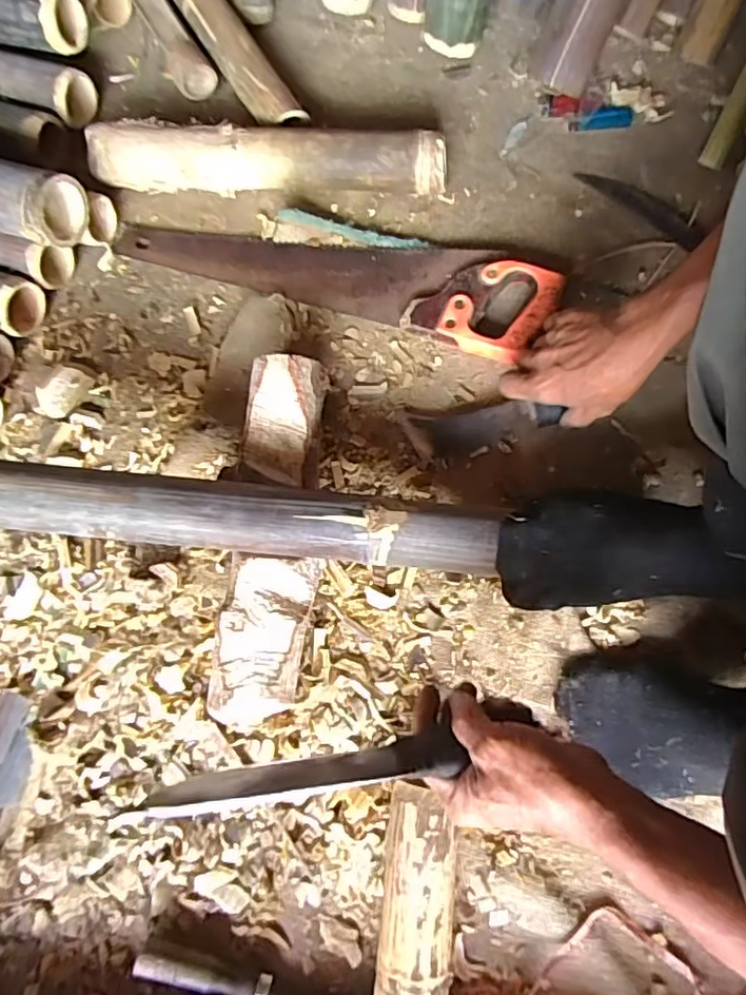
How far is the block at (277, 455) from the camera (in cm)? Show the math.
Endpoints: (303, 356), (251, 728)
Real size ~ 35.4 cm
Size in the image = sqrt((303 - 251)**2 + (728 - 356)**2) = 376 px
Focal length ~ 610 px
Distance from the camera = focal length * real size / size in the image = 610 * 35.4 / 376 = 57.4 cm
